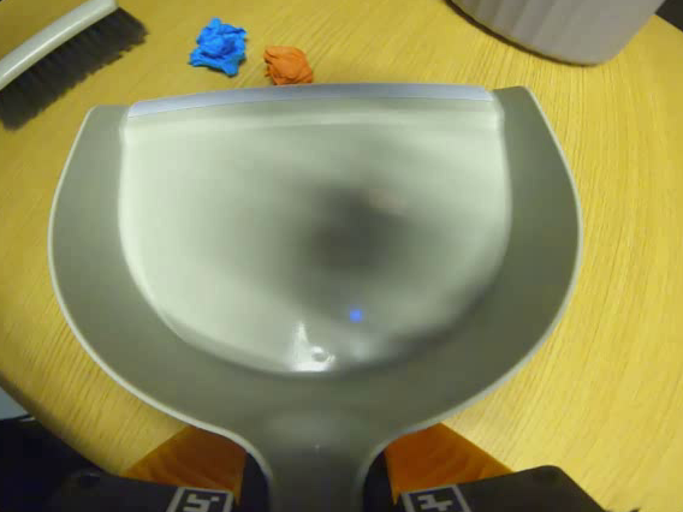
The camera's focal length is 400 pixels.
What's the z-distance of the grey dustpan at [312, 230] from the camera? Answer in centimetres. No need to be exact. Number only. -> 16
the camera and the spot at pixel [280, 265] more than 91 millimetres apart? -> Yep
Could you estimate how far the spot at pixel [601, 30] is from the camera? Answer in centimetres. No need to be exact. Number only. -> 19
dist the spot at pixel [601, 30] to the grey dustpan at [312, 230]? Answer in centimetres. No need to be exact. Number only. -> 28
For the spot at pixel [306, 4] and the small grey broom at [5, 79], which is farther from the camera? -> spot at pixel [306, 4]
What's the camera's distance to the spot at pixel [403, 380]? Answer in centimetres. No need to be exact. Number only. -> 14
